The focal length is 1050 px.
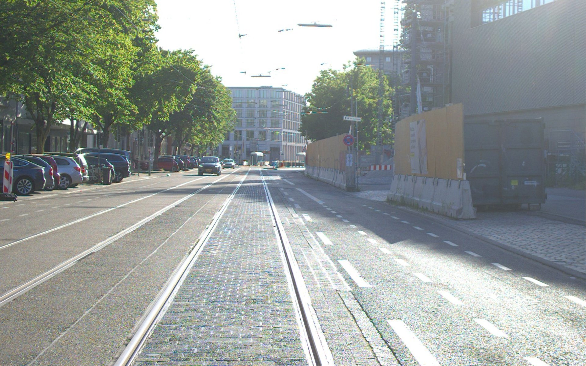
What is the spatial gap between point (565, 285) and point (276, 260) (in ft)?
13.5

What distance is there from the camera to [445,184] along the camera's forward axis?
3103cm

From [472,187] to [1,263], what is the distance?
1552cm

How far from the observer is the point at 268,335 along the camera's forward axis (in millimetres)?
9014

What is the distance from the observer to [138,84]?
185 feet

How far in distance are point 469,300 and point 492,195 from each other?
62.4 feet

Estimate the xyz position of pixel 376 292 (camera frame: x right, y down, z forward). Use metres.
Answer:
(0.97, 1.28, 11.90)

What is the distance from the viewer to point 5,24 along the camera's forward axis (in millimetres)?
37316

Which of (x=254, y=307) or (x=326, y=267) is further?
(x=326, y=267)

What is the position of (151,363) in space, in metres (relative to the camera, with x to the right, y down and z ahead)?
(-1.03, 1.35, 7.72)

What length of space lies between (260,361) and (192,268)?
6.26 metres

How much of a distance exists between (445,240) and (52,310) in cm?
1131

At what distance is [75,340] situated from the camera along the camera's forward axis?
8449 mm

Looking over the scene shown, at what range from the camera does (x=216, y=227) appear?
2199 cm

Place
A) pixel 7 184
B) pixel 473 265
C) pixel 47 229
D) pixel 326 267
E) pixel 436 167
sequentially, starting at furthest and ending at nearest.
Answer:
1. pixel 7 184
2. pixel 436 167
3. pixel 47 229
4. pixel 473 265
5. pixel 326 267

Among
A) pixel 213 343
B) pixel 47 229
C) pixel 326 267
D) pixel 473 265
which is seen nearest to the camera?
pixel 213 343

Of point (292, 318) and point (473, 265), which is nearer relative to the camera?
point (292, 318)

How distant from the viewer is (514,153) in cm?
3017

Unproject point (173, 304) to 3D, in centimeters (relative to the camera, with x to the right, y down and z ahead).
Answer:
(-122, 129, 1078)

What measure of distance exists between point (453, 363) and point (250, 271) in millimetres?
6006

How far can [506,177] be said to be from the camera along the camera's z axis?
30.2 metres

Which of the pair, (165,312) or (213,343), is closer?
(213,343)

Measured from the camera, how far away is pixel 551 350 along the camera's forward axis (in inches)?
345
